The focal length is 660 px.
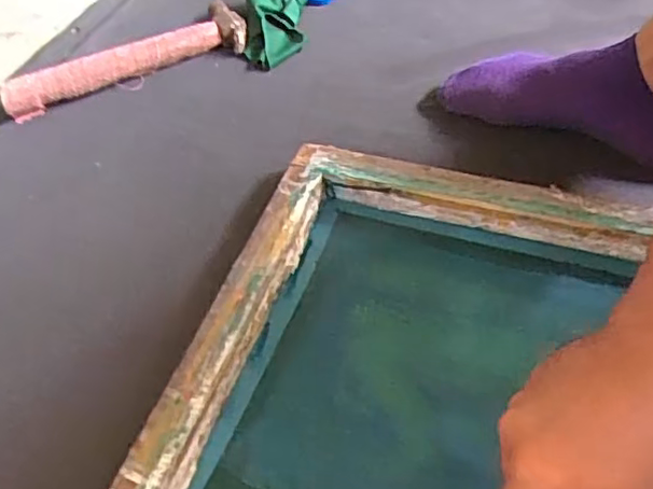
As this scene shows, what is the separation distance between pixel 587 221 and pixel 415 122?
201mm

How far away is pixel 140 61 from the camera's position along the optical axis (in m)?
0.68

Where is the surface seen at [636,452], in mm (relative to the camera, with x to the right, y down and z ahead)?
(145, 97, 312)

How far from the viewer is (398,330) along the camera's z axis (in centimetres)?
50.7

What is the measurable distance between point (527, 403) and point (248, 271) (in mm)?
236

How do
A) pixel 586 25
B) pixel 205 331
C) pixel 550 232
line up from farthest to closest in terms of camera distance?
pixel 586 25 → pixel 550 232 → pixel 205 331

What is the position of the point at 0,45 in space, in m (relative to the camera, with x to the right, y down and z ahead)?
(-0.422, -0.258, 0.859)

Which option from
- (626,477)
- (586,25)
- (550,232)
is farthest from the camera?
(586,25)

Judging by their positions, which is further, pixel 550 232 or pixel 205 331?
pixel 550 232

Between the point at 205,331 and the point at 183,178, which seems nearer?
the point at 205,331

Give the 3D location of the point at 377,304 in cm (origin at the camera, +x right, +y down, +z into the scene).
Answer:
(4.0, 4.6, 52.0)

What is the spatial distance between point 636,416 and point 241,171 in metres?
0.41

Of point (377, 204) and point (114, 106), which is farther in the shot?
point (114, 106)

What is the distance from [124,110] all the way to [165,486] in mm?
392

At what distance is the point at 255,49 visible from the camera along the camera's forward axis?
0.71 meters

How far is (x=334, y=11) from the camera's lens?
0.74m

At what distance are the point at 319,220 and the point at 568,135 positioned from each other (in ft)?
0.76

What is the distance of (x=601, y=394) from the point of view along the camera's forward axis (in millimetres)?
318

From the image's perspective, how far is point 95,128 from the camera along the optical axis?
65.1 centimetres

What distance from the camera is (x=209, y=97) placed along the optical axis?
68.3cm

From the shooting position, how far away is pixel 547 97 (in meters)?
0.58

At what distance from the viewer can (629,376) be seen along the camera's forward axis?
315 mm

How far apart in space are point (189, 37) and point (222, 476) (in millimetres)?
460
